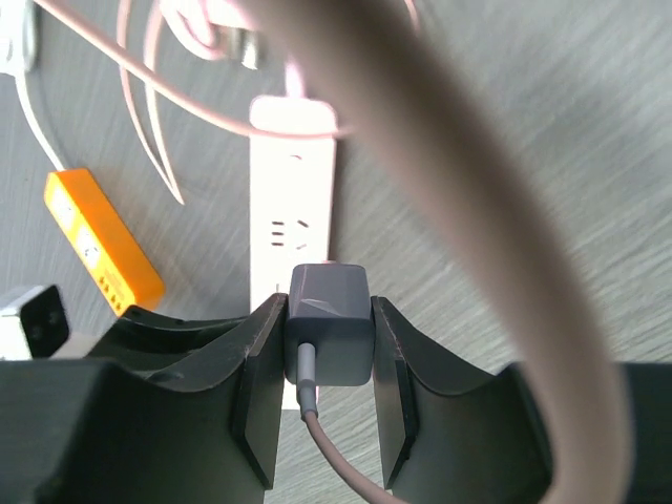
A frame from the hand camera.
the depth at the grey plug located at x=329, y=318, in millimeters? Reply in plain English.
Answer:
Relative to the camera, the grey plug located at x=329, y=318 sits at a depth of 124 mm.
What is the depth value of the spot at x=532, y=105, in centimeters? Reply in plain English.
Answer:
Looking through the camera, the spot at x=532, y=105 is about 18.3 cm away.
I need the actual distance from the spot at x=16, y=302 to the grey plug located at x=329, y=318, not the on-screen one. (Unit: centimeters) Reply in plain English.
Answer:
Going straight from the spot at x=16, y=302 to the grey plug located at x=329, y=318 covers 21.9 cm.
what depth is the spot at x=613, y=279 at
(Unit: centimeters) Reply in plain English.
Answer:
From the lens, the spot at x=613, y=279 is about 18.2 cm away.
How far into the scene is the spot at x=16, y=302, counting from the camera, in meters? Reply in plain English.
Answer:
The distance from the camera to the spot at x=16, y=302 is 0.239 m.
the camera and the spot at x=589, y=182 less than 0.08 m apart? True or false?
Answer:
false
